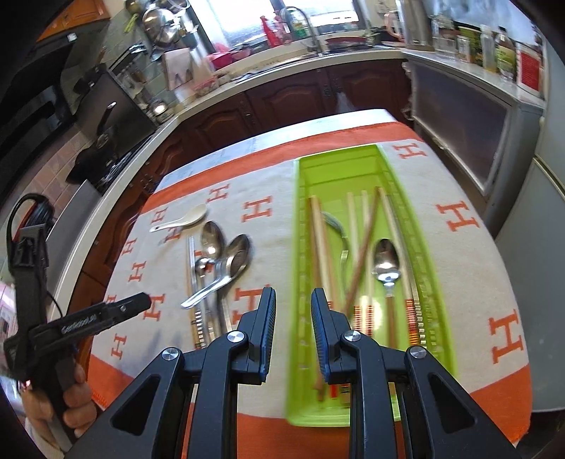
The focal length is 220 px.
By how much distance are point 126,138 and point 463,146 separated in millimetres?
1410

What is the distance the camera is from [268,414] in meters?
0.152

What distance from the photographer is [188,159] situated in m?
0.913

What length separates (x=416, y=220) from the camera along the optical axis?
0.562 feet

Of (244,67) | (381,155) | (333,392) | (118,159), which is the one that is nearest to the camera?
(333,392)

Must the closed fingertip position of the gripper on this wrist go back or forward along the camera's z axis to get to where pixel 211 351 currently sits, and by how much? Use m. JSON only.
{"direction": "back", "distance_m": 0.060}

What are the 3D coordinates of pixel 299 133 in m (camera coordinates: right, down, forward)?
(0.017, -0.248, 0.447)

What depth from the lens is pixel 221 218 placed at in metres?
0.337

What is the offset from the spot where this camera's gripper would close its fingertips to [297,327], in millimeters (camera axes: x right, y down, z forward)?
(3, 29, 28)

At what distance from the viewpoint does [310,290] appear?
0.675 ft

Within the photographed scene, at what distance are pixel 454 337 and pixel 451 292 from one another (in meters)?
0.045

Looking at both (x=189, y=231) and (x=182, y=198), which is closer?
(x=189, y=231)

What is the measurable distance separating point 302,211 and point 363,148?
0.424 feet

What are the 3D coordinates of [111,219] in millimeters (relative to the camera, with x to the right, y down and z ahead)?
(-544, -69, 481)

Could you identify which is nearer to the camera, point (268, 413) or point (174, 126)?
point (268, 413)

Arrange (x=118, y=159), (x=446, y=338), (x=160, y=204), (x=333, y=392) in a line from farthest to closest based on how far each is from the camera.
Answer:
1. (x=118, y=159)
2. (x=160, y=204)
3. (x=333, y=392)
4. (x=446, y=338)

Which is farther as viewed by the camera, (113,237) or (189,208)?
(113,237)

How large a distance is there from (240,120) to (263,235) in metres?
0.843

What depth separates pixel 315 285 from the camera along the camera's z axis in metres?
0.212

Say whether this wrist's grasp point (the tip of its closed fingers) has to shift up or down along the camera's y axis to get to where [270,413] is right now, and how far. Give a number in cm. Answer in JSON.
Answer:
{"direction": "down", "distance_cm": 12.1}

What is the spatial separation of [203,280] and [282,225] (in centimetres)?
13.1

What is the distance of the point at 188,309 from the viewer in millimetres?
250

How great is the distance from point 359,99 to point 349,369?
1.047 metres

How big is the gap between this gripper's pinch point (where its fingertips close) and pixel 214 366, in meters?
0.073

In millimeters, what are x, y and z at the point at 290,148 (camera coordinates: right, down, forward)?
(-3, -188, 405)

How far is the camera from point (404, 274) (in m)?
0.188

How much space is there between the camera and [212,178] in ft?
1.435
